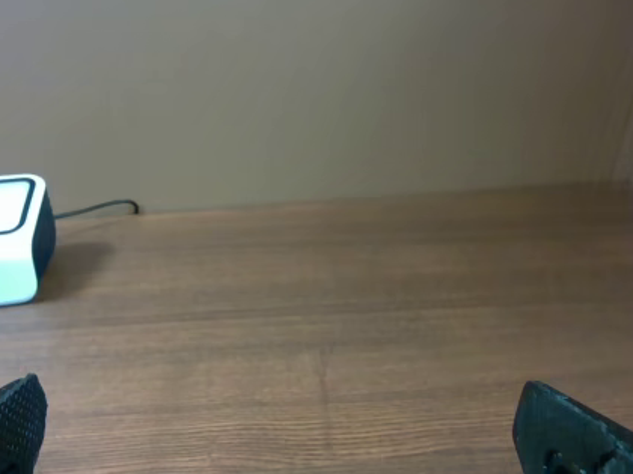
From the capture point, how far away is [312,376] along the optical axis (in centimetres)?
35.6

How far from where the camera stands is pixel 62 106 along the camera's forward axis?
536 mm

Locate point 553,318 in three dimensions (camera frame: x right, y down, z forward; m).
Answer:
(0.195, 0.067, 0.419)

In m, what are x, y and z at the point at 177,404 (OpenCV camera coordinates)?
(-0.096, 0.114, 0.331)

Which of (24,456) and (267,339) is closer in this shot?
(24,456)

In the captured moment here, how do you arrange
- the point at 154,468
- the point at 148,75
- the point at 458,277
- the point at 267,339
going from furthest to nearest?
the point at 148,75
the point at 458,277
the point at 267,339
the point at 154,468

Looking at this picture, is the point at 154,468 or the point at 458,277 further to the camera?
the point at 458,277

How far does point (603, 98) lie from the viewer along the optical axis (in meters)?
0.63

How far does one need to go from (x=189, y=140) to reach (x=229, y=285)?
211 mm

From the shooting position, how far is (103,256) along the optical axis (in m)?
0.51

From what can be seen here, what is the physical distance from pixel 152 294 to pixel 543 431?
408mm

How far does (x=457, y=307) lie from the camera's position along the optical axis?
43.1cm

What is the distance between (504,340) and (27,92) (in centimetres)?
54.7

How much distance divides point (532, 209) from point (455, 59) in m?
0.20

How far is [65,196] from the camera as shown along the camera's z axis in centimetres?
58.7

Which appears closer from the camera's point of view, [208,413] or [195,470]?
[195,470]

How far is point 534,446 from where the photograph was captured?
92 millimetres

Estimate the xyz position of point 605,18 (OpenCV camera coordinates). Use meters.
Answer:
(0.334, -0.254, 0.583)

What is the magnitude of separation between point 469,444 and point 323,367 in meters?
0.11

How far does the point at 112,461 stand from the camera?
29.0 cm

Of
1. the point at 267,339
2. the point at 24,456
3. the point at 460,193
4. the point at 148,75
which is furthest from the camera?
the point at 460,193

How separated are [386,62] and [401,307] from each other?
0.30 m

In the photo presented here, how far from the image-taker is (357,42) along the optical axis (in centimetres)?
55.4
